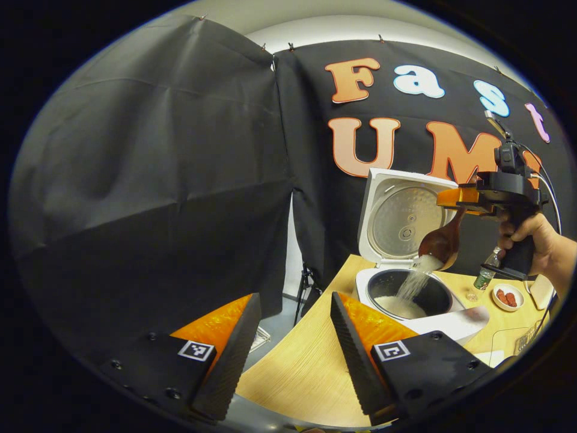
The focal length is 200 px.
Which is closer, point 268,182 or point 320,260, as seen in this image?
point 268,182

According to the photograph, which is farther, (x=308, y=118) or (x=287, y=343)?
(x=308, y=118)

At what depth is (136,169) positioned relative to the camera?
344mm

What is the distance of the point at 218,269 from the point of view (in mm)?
646

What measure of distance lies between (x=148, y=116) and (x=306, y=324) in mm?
713

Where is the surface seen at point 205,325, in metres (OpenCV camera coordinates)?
(-0.048, 0.070, 0.086)

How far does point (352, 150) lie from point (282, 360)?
2.971 feet

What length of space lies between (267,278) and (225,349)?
0.99 meters

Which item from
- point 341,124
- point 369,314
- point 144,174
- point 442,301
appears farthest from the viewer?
point 341,124

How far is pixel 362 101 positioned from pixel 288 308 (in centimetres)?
156.9

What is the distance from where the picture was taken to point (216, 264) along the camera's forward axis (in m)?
0.63

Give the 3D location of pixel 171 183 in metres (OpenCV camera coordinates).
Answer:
(-0.309, -0.100, 0.436)

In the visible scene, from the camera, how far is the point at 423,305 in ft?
1.18

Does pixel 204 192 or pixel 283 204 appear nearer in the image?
pixel 204 192

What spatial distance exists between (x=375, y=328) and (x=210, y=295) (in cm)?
68.8

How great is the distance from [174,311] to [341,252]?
91.2 centimetres

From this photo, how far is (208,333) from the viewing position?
79mm

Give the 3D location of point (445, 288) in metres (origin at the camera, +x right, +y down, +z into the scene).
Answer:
(0.358, 0.185, 0.300)

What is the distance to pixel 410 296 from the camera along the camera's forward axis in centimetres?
40.3

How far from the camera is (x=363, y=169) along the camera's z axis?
2.627 ft

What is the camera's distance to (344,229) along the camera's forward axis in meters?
0.99

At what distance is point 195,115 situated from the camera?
1.538 ft

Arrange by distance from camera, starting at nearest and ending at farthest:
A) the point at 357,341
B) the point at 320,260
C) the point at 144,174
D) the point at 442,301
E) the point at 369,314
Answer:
the point at 357,341, the point at 369,314, the point at 442,301, the point at 144,174, the point at 320,260
